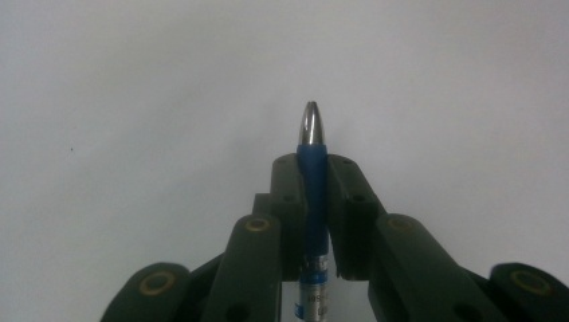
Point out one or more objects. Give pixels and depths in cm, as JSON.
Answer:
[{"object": "blue pen", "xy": [312, 176], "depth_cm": 9.2}]

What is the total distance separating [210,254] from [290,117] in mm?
76

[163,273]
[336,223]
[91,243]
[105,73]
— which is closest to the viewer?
[163,273]

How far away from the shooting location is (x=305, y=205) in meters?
0.075

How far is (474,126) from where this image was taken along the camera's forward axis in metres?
0.151

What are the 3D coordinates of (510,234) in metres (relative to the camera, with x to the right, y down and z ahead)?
(0.108, 0.035, 0.138)

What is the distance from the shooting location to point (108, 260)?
0.128 meters

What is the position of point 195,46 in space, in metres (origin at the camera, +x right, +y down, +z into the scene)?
(-0.048, -0.062, 0.156)

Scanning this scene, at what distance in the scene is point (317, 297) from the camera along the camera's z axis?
0.292ft

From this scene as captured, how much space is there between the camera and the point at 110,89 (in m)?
0.148

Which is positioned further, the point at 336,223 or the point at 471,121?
the point at 471,121

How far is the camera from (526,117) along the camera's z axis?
0.504ft

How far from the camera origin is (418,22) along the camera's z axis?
166mm

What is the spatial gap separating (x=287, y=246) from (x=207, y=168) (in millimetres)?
79

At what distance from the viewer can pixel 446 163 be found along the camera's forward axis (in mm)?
146

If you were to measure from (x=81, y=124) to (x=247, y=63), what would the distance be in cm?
8.8

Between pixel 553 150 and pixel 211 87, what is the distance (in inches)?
7.09

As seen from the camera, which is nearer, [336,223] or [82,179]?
[336,223]
